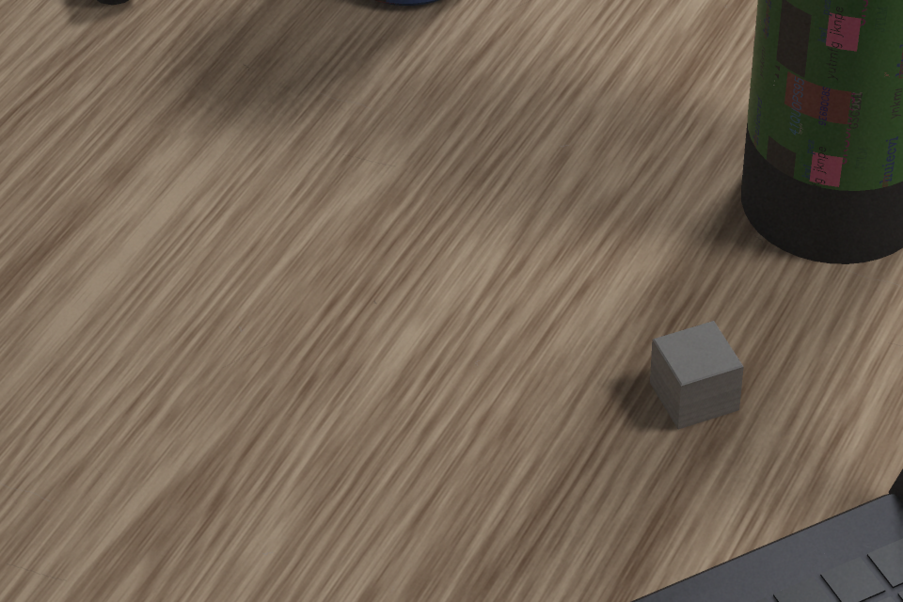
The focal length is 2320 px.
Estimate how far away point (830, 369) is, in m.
0.882
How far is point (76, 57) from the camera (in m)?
1.021
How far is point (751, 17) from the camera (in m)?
1.029
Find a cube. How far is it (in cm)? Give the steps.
Location: (696, 374)
Endpoints: (682, 330), (710, 419)
Apparent size = sqrt((710 - 682)**2 + (419 - 330)**2) = 93 px
Physical size ~ 3.5 cm
Depth = focal length * physical size / apparent size = 2320 * 3.5 / 93 = 87.3 cm
